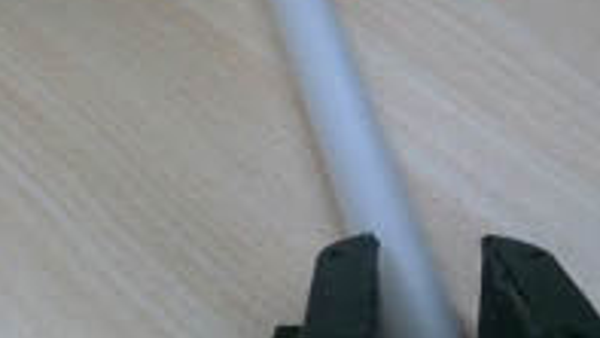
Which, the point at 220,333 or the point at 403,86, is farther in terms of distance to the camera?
the point at 403,86

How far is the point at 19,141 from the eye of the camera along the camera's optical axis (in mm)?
140

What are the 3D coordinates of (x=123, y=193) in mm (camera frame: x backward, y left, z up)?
(-131, 34, -5)

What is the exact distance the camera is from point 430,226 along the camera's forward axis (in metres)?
0.118

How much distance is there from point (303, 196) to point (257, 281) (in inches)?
0.75

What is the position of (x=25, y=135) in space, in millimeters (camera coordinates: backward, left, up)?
(-140, 54, 6)

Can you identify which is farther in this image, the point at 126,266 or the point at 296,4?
the point at 296,4

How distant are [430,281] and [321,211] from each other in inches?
1.32

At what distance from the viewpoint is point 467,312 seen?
9.7 cm

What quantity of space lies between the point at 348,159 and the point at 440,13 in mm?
46

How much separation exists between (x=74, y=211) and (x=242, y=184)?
3.2 centimetres

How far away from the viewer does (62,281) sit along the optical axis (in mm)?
123

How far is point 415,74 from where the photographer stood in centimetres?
14.0

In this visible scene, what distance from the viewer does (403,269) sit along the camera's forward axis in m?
0.098

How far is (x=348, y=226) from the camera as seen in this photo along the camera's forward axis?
119mm

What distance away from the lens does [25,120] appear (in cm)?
14.2
